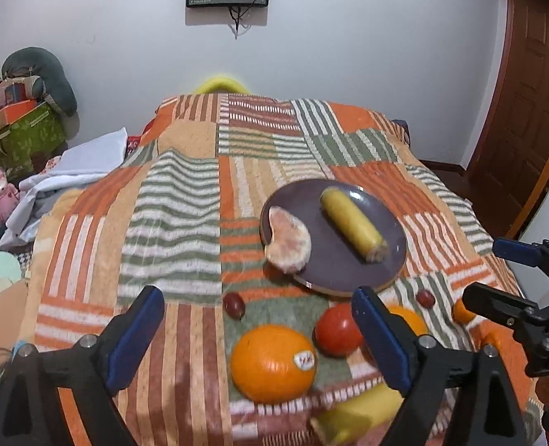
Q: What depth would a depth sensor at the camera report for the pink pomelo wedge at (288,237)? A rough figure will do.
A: 28 centimetres
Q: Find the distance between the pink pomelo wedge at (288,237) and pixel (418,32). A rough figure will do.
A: 170 centimetres
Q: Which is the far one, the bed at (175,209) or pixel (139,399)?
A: the bed at (175,209)
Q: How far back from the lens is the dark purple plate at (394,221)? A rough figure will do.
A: 33 centimetres
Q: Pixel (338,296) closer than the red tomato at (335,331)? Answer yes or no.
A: no
